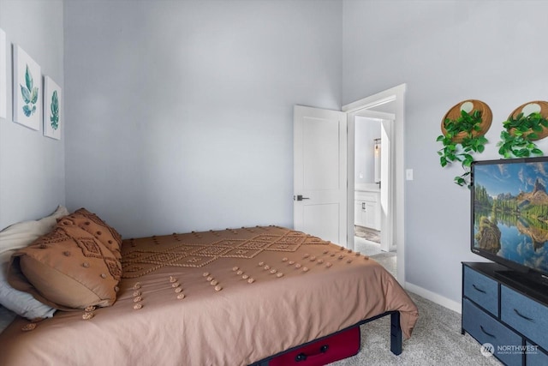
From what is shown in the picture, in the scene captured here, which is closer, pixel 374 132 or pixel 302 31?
pixel 302 31

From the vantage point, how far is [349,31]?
3727 millimetres

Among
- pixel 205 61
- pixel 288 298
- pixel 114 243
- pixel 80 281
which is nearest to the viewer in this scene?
pixel 80 281

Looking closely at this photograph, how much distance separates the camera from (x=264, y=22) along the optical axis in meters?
3.31

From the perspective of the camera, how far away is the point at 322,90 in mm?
3697

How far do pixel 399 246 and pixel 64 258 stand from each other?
114 inches

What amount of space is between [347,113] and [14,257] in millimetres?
3607

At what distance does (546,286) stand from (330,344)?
4.17 ft

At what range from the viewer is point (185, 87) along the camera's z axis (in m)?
2.88

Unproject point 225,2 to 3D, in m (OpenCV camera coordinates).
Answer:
(-0.54, -2.00, 3.09)

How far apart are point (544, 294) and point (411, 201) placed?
1.44 metres

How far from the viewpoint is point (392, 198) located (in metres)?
4.32

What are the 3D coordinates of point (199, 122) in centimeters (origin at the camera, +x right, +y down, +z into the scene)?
(-78, -64, 295)

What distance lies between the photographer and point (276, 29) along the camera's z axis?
3.39 m

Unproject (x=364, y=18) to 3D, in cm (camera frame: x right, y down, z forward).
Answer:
(113, -205, 347)

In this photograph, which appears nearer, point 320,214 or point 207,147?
point 207,147

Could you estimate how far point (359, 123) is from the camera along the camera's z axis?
6.67 meters

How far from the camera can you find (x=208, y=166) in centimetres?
301

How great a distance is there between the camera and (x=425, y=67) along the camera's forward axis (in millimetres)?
2717

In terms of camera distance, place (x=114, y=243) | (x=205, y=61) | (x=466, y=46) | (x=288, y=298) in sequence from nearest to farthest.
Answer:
(x=288, y=298), (x=114, y=243), (x=466, y=46), (x=205, y=61)

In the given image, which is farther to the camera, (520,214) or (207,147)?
(207,147)

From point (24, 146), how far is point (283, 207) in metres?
2.47

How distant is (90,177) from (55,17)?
130 centimetres
